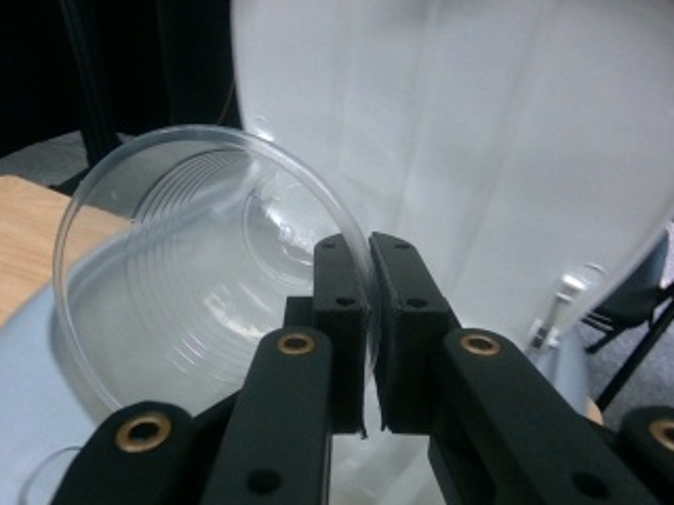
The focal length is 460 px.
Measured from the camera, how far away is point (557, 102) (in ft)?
0.440

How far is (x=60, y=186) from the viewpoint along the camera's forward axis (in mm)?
1539

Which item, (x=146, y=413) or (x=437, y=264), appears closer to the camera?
(x=146, y=413)

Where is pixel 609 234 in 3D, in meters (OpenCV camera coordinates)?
(0.084, -0.006, 0.145)

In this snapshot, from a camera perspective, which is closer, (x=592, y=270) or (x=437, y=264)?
(x=592, y=270)

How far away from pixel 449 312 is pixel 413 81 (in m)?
0.106

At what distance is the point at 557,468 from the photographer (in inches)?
1.96

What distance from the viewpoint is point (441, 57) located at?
0.148m

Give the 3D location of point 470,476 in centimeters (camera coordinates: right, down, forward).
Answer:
(2.0, 3.3, 6.8)

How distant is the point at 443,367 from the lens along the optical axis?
7.2 cm

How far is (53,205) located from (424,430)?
0.643m

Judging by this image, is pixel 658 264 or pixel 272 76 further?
pixel 658 264

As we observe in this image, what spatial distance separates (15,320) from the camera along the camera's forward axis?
0.156m

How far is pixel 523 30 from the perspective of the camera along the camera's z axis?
129 mm

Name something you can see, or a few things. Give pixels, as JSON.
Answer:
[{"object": "clear plastic cup", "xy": [209, 285]}]

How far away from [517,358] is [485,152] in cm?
10.2

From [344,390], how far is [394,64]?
12.0 centimetres

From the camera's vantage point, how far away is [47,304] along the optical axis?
0.522 ft
